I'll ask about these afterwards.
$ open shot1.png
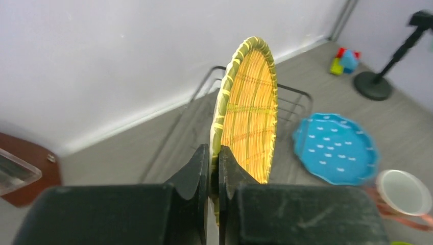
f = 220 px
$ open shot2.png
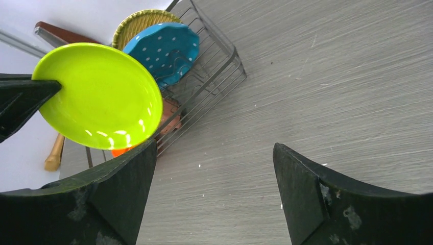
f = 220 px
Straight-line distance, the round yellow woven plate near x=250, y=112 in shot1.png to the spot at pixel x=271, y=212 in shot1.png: 19.2cm.
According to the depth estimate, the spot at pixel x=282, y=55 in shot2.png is 44.4cm from the camera.
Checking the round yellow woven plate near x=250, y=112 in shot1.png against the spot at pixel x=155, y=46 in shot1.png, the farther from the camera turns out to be the spot at pixel x=155, y=46 in shot1.png.
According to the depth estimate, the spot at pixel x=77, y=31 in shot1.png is 37.6cm from the camera.
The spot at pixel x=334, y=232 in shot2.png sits 7.3cm from the camera.
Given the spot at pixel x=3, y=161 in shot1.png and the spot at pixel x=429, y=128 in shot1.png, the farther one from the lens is the spot at pixel x=429, y=128 in shot1.png.
